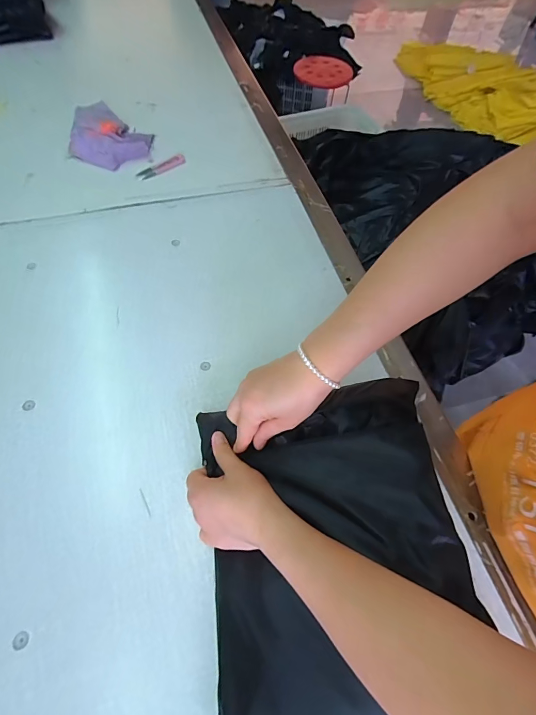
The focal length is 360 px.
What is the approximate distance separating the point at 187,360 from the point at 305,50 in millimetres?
2163

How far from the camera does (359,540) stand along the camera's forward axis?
0.32m

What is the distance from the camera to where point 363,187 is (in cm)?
103.8

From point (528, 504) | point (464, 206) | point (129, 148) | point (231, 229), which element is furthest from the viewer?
point (129, 148)

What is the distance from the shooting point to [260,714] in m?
0.28

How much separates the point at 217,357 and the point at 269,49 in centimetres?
210.1

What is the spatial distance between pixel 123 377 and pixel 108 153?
0.47 m

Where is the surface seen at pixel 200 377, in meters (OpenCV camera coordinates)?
(-0.089, 0.026, 0.480)

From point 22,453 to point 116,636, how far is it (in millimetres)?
226

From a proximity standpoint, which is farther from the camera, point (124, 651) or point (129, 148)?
point (129, 148)

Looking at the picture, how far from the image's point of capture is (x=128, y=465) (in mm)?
423

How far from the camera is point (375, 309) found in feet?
0.98

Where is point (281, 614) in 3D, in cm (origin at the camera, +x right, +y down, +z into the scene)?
(1.2, 22.2, 31.3)

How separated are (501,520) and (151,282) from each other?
534 millimetres

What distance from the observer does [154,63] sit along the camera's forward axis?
0.91m

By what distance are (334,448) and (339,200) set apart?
34.54 inches

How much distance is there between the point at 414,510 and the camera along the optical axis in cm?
32.9

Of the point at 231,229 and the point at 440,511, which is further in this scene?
the point at 231,229

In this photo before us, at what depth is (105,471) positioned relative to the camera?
0.42m

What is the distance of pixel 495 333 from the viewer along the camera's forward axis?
1050 millimetres

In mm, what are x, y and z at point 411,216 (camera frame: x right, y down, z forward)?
(380, -373, 960)

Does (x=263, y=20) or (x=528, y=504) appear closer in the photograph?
(x=528, y=504)

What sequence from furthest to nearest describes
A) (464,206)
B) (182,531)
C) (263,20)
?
(263,20) > (182,531) > (464,206)
